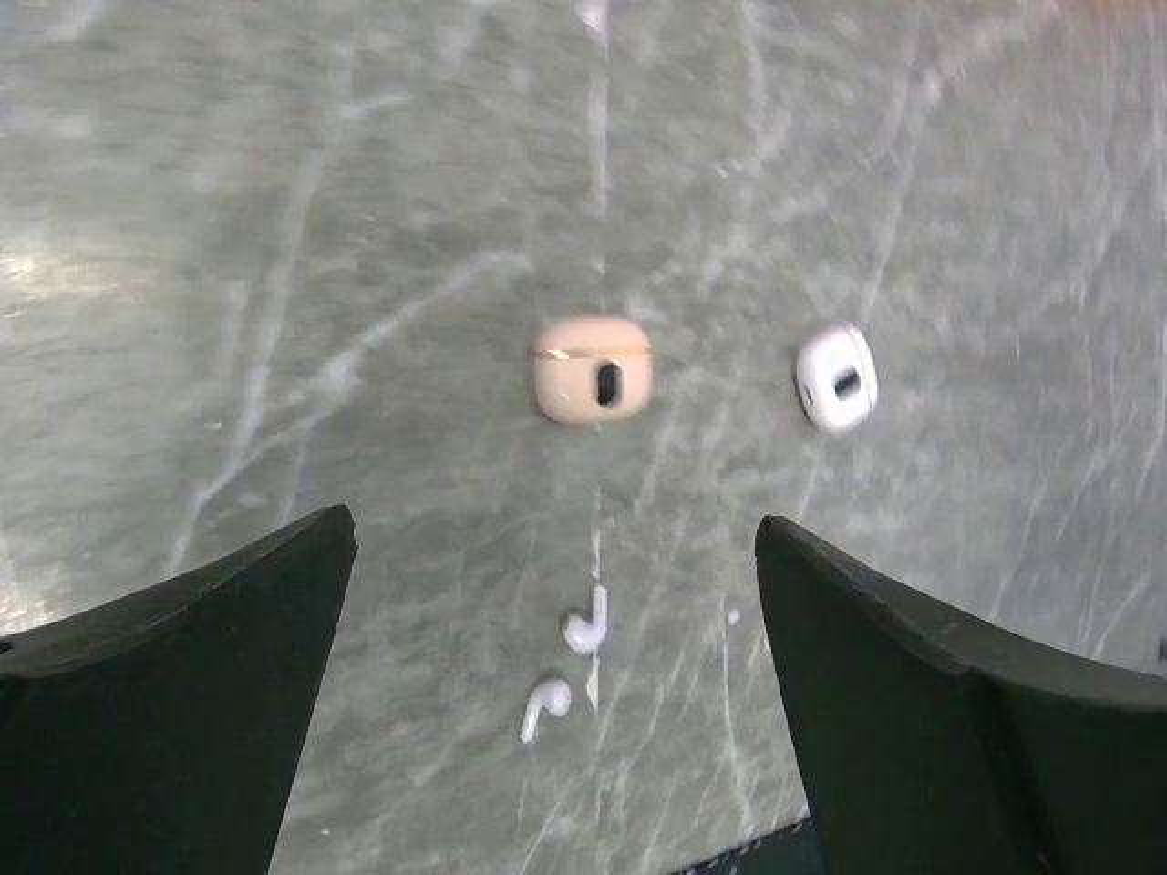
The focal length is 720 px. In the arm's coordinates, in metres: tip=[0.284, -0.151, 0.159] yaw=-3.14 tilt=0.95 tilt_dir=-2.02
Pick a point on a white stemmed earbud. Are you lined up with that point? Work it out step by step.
White stemmed earbud: at (553, 693)
Going straight down, the gripper lands at: (368, 467)
Offset right in the image ~ 0.080 m
Offset up in the image ~ -0.104 m
Image right, in the arm's axes = (cos(yaw), sin(yaw)) = (cos(-3.14), sin(-3.14)) = (-1.000, -0.002)
Image up, in the arm's axes = (-sin(yaw), cos(yaw)) = (0.002, -1.000)
Move = offset right * image right + offset up * image up = 0.080 * (-1.000, -0.002) + (-0.104) * (0.002, -1.000) = (-0.080, 0.104) m
Goal = tip + move = (0.284, -0.151) + (-0.080, 0.104) = (0.204, -0.047) m
Distance to move = sqrt((-0.080)**2 + 0.104**2) = 0.131 m
Lined up (within 0.02 m)? 0.131 >= 0.02, so no
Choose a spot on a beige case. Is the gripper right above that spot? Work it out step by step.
Beige case: at (569, 354)
Going straight down, the gripper lands at: (368, 467)
Offset right in the image ~ 0.074 m
Offset up in the image ~ 0.045 m
Image right, in the arm's axes = (cos(yaw), sin(yaw)) = (cos(-3.14), sin(-3.14)) = (-1.000, -0.002)
Image up, in the arm's axes = (-sin(yaw), cos(yaw)) = (0.002, -1.000)
Move = offset right * image right + offset up * image up = 0.074 * (-1.000, -0.002) + 0.045 * (0.002, -1.000) = (-0.074, -0.045) m
Goal = tip + move = (0.284, -0.151) + (-0.074, -0.045) = (0.210, -0.196) m
Distance to move = sqrt((-0.074)**2 + (-0.045)**2) = 0.087 m
Lined up (within 0.02 m)? 0.087 >= 0.02, so no
